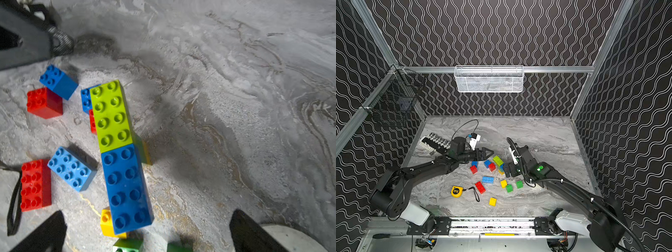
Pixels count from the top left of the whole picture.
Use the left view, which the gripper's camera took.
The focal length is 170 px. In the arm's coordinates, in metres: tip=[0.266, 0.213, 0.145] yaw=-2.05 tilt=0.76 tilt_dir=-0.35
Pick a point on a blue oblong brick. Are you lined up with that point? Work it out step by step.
Blue oblong brick: pixel (126, 189)
Where the gripper would land, going straight down: (163, 197)
Gap right in the image ≈ -0.027 m
Gap up in the image ≈ 0.014 m
Image right, in the arm's axes = (cos(yaw), sin(yaw)) = (cos(-2.05), sin(-2.05)) = (-0.461, -0.887)
Image up, in the arm's axes = (-sin(yaw), cos(yaw)) = (0.887, -0.461)
Move = gap right · image right + gap up · image up = -0.027 · (-0.461, -0.887) + 0.014 · (0.887, -0.461) = (0.025, 0.017) m
Target = tip + move = (0.266, 0.213) + (0.025, 0.017) = (0.291, 0.230) m
Distance to move = √(0.025² + 0.017²) = 0.030 m
Lined up (within 0.02 m)? 0.030 ≥ 0.02, so no
